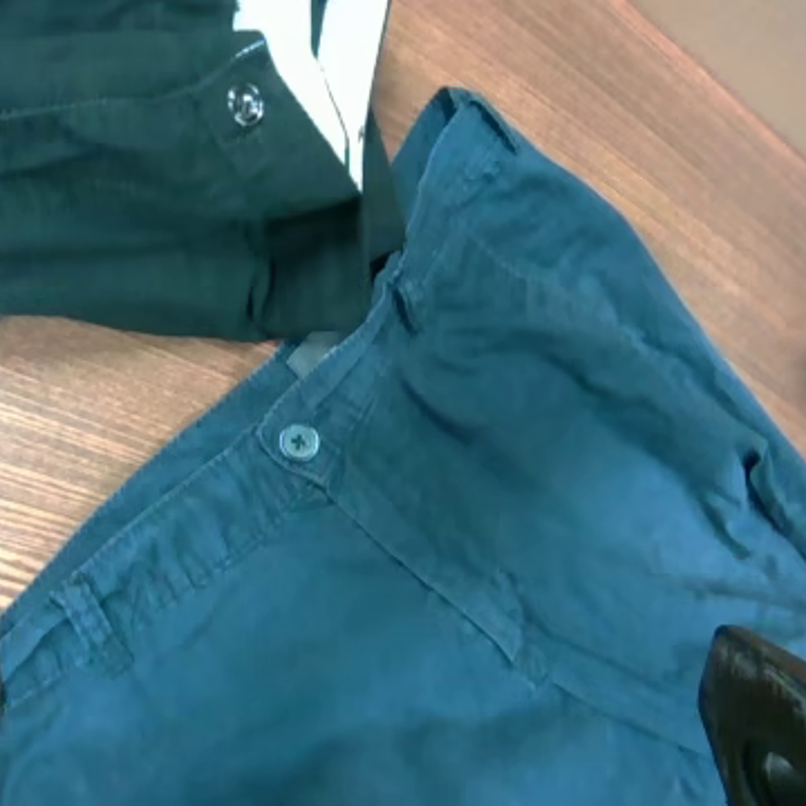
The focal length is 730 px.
Camera distance of the button near x=298, y=439? (Unit: meters)
Answer:
0.323 m
Does the button near x=298, y=439 lie left or right of the jaws?
Answer:
left
